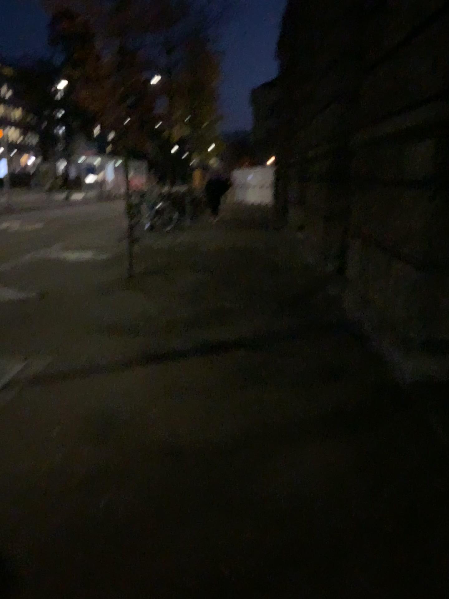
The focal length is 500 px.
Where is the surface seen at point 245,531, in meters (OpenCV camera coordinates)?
(0.08, 0.91, 1.92)

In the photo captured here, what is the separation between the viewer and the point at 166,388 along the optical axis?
10.6ft

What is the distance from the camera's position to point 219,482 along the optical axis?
2.23 metres

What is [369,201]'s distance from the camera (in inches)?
178

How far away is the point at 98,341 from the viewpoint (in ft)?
13.6

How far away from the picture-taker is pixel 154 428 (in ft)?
8.87

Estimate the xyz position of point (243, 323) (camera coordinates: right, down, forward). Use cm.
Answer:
(18, 28, 467)

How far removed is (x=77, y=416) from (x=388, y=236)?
2622mm

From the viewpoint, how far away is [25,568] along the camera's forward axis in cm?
172

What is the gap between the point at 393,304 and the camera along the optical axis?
371 cm

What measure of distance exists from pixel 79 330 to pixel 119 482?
7.99ft

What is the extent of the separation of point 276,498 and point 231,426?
2.15ft

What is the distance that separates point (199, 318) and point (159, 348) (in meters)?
0.90

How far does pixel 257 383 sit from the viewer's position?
3.32 metres

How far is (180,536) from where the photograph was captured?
1.89 meters

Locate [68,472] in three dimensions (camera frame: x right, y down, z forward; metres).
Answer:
(-0.71, 0.82, 2.29)

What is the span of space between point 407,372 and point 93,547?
2.38 m
